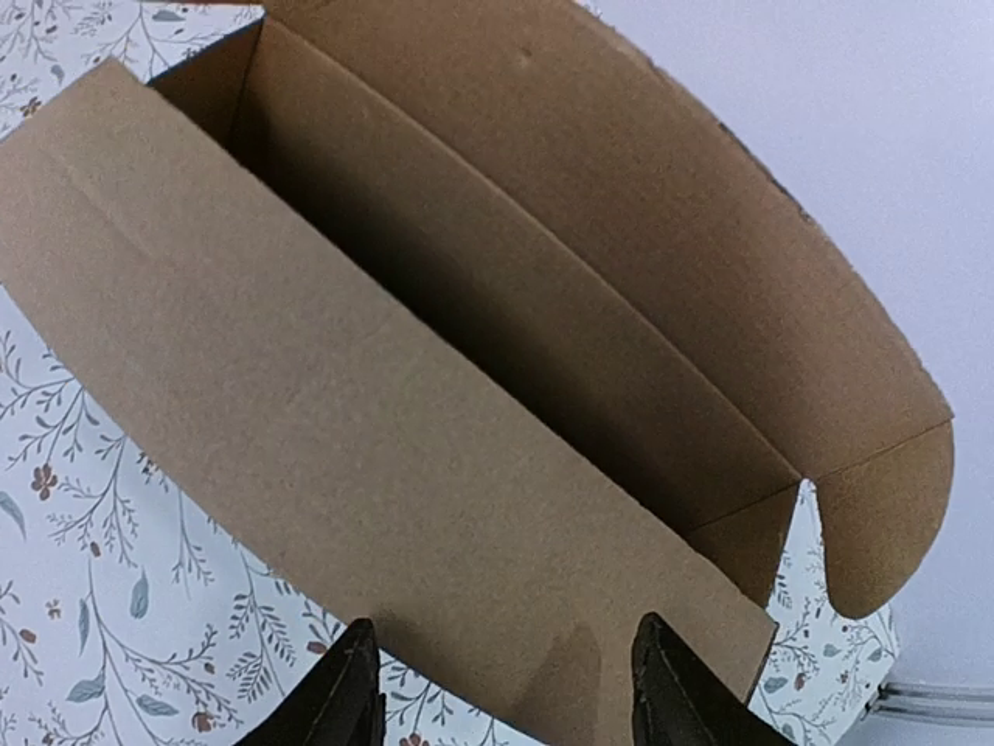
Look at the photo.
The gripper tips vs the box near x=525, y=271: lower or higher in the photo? Lower
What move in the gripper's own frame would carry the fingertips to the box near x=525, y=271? Right by 0.8 centimeters, up by 4.6 centimeters, forward by 9.9 centimeters
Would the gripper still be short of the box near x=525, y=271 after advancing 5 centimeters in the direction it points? Yes
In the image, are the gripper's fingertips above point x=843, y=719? Yes
